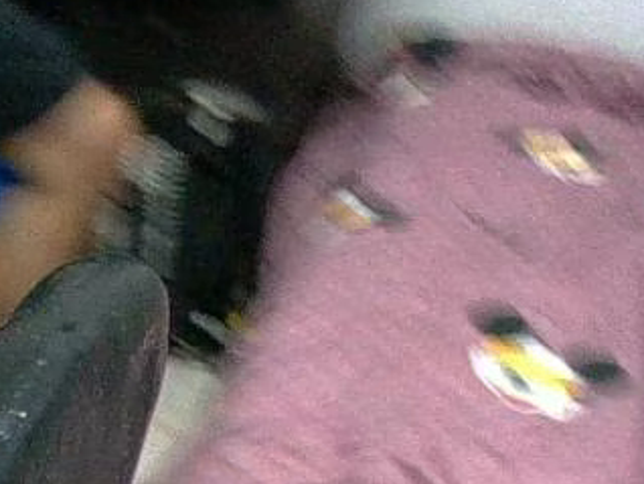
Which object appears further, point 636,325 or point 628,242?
point 628,242

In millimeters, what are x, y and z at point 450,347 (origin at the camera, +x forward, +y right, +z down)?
(737, 116, 94)

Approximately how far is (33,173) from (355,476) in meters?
0.57

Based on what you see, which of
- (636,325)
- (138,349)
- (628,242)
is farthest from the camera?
(628,242)

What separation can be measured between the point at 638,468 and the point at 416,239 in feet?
1.17

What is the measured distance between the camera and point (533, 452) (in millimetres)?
627

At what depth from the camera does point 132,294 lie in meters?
0.09

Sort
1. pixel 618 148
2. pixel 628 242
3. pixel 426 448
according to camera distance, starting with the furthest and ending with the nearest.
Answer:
pixel 618 148
pixel 628 242
pixel 426 448

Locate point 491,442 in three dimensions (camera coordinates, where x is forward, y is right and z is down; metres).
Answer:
(0.630, 0.131, 0.155)

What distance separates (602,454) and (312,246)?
0.39 metres

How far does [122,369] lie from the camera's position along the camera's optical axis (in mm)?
86

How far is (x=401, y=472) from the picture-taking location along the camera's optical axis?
0.59m

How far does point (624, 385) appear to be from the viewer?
0.71 metres

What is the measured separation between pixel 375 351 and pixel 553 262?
272 millimetres

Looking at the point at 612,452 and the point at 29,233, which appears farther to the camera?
the point at 29,233

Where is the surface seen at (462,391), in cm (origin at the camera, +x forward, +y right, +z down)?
(68.4, 11.8, 12.5)

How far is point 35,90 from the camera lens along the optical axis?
3.023ft

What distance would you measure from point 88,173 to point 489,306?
0.49 metres

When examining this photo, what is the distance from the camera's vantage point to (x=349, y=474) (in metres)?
0.59

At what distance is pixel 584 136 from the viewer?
3.854 feet

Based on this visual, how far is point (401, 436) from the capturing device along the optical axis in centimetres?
62.5

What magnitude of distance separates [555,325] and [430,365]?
6.09 inches

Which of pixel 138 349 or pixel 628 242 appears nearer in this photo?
pixel 138 349
